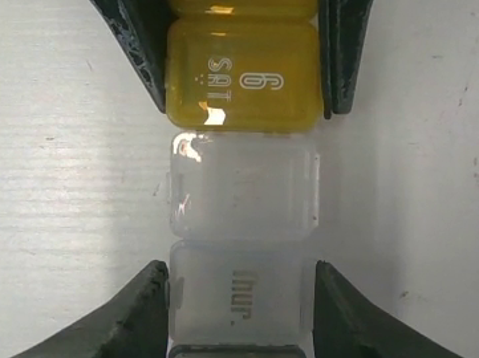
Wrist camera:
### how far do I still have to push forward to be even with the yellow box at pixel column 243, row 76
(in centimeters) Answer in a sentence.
Depth-wise, along the approach, the yellow box at pixel column 243, row 76 lies in front of the fingers by 3.2 centimeters.

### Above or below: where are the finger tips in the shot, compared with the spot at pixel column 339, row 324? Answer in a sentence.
The finger tips appear above the spot at pixel column 339, row 324 in the shot.

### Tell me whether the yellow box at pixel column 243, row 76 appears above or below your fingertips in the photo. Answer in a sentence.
In the photo, the yellow box at pixel column 243, row 76 is above the fingertips.

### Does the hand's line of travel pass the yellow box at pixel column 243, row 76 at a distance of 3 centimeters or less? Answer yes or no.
no

